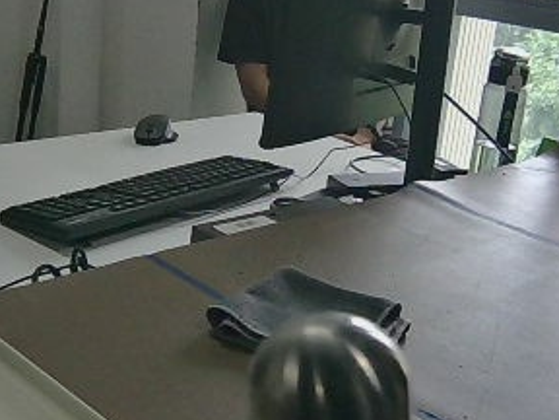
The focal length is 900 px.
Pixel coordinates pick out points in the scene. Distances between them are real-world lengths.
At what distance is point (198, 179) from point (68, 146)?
0.295 metres

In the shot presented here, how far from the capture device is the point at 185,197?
4.101 feet

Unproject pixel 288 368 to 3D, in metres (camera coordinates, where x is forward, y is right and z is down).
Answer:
(0.121, 0.001, 0.021)

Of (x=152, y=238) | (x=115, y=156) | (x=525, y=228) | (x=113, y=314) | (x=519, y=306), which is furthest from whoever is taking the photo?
(x=115, y=156)

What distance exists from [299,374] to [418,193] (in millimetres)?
1020

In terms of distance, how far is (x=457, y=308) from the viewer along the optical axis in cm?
80.9

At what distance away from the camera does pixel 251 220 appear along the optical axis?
3.503ft

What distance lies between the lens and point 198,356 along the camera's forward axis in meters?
0.675

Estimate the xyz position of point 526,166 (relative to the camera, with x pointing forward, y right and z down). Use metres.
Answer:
(1.310, 0.357, -0.063)

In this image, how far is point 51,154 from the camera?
4.758ft

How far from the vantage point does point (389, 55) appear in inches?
50.50

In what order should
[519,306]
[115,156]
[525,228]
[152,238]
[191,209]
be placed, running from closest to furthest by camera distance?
[519,306] → [525,228] → [152,238] → [191,209] → [115,156]

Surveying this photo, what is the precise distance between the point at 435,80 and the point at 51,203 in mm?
552

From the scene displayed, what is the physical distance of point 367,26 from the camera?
3.972 ft

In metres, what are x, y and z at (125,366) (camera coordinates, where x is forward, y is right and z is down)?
(0.651, -0.111, 0.112)

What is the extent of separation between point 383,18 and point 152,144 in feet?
1.705

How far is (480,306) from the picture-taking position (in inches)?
32.21

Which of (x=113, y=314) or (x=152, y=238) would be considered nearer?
(x=113, y=314)

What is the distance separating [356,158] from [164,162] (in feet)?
1.096

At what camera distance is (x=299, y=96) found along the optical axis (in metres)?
1.134

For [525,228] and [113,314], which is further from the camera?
[525,228]

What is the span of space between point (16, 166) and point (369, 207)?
610 millimetres

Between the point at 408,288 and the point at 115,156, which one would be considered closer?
the point at 408,288
